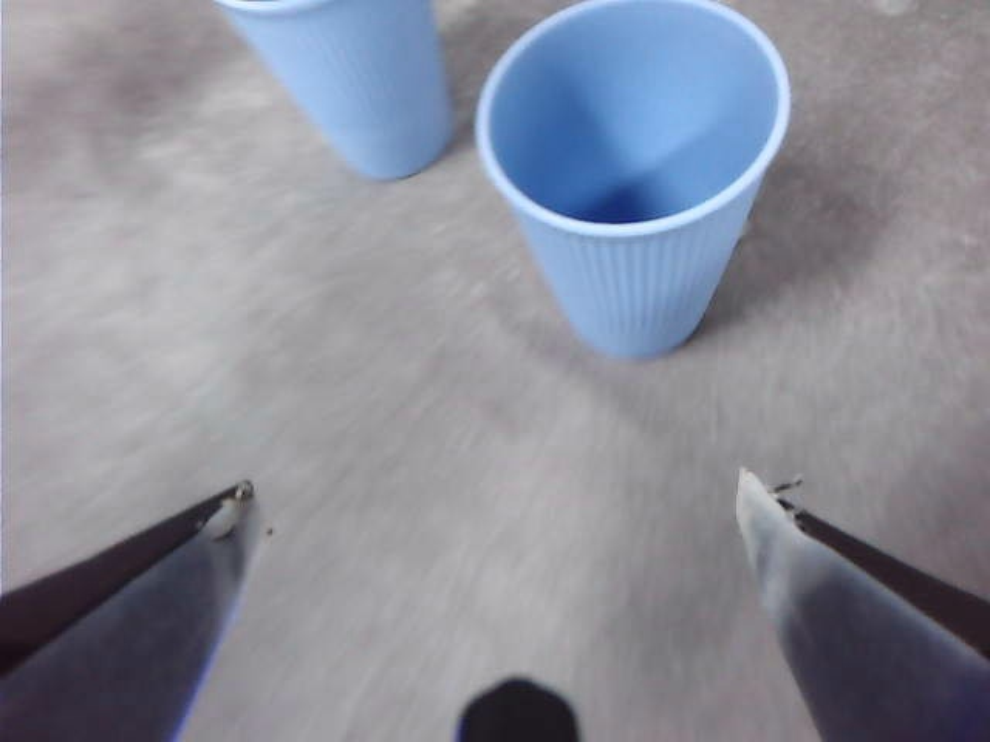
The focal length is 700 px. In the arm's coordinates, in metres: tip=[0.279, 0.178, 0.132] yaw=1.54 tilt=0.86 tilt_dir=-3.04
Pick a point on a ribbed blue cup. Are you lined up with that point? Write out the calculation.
Ribbed blue cup: pixel (630, 124)
Spot straight below the gripper: (553, 605)
Offset right in the image ≈ 0.035 m
Offset up in the image ≈ 0.146 m
Image right, in the arm's axes = (cos(yaw), sin(yaw)) = (cos(1.54), sin(1.54)) = (0.031, 1.000)
Image up, in the arm's axes = (-sin(yaw), cos(yaw)) = (-1.000, 0.031)
Move = offset right × image right + offset up × image up = 0.035 × (0.031, 1.000) + 0.146 × (-1.000, 0.031) = (-0.145, 0.040) m
Target = tip + move = (0.279, 0.178) + (-0.145, 0.040) = (0.134, 0.218) m
Length of the move = √((-0.145)² + 0.040²) = 0.150 m
Lined up (within 0.02 m)? 0.150 ≥ 0.02, so no
